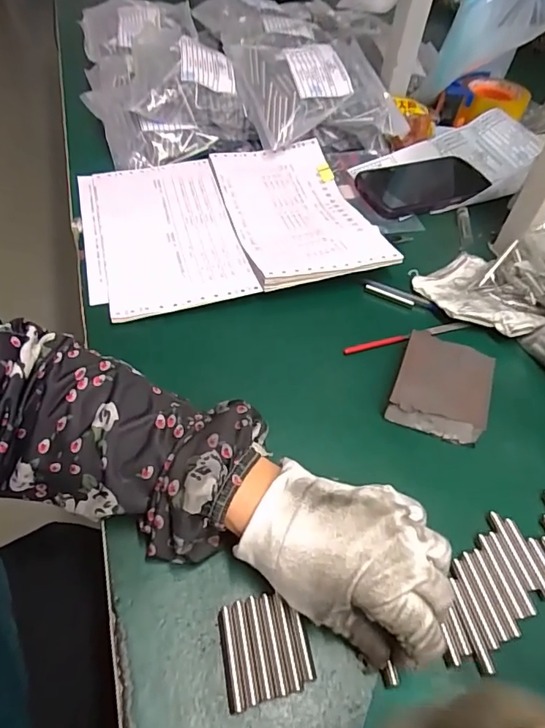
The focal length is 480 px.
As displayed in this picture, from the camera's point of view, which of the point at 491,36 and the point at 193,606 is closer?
the point at 193,606

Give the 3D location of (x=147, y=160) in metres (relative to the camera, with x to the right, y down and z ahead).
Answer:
(-0.158, -0.258, 0.575)

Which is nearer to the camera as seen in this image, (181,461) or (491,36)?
(181,461)

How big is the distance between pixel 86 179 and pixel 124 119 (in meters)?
0.098

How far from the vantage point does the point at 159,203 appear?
0.531m

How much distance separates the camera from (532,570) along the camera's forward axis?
0.317m

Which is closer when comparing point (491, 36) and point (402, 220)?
point (402, 220)

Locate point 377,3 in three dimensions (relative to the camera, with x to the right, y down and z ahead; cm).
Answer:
(27.0, -94.7, 119.9)

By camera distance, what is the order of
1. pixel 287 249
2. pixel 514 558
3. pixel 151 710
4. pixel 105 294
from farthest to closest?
pixel 287 249 → pixel 105 294 → pixel 514 558 → pixel 151 710

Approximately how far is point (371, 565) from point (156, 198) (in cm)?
44.9

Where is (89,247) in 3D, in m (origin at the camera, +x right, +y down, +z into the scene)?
(-0.190, -0.123, 0.478)

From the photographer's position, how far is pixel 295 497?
27.9 centimetres

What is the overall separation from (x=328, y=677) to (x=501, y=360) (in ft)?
1.020

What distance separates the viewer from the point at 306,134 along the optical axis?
592 millimetres

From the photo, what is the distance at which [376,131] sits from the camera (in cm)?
62.4

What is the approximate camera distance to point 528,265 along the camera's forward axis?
17.99 inches

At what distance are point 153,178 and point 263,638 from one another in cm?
48.5

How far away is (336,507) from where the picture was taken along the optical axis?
0.280 meters

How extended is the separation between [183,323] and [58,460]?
0.589ft

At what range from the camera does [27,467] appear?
0.987 feet

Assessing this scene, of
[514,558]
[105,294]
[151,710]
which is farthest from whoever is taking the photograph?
[105,294]

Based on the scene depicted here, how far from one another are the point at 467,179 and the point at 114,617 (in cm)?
63.5

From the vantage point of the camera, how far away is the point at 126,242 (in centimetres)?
48.9
